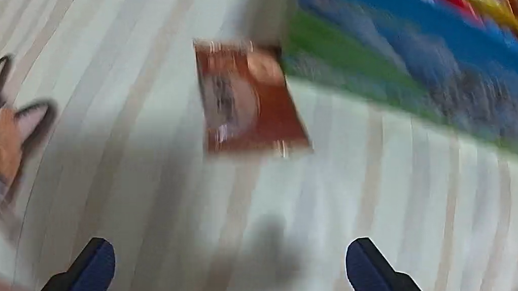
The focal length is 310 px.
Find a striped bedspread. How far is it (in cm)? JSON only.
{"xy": [136, 22], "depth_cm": 20.7}
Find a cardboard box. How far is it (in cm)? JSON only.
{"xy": [450, 72], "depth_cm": 15.2}
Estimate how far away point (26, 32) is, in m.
0.200
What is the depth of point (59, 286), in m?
0.075
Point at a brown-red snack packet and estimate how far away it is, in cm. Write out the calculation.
Position in the image: (250, 98)
Opposite edges: (202, 101), (288, 91)
Apparent span = √((288 - 202)² + (101 - 91)²) = 87 px
Physical span ≈ 5.9 cm
Depth = focal length · physical span / apparent span = 310 · 5.9 / 87 = 21.0 cm
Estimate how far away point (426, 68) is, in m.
0.158
